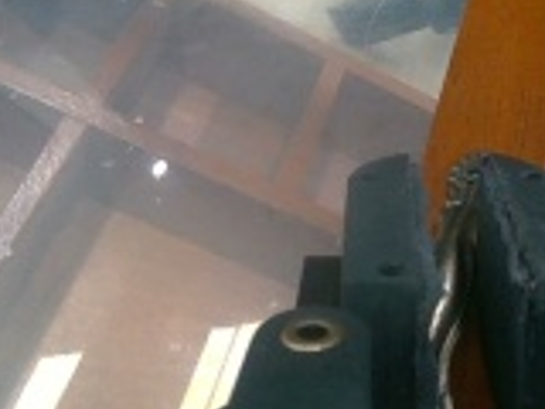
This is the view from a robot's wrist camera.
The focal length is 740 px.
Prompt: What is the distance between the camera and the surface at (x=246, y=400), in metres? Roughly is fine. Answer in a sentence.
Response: The distance between the camera and the surface at (x=246, y=400) comes out to 0.07 metres.

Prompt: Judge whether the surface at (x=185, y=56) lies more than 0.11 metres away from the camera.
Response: Yes

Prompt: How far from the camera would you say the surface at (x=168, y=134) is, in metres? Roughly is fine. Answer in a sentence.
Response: In this image, the depth of the surface at (x=168, y=134) is roughly 0.20 metres.

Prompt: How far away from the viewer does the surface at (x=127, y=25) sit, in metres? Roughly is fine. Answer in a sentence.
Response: From the look of it, the surface at (x=127, y=25) is 0.22 metres from the camera.

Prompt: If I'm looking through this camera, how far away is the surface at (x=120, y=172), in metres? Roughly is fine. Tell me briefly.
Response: The surface at (x=120, y=172) is at a depth of 0.19 metres.

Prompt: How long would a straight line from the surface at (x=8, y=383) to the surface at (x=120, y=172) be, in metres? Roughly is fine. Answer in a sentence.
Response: The real-world distance between the surface at (x=8, y=383) and the surface at (x=120, y=172) is approximately 0.05 metres.

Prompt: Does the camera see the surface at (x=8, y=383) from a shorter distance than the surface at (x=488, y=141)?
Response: No

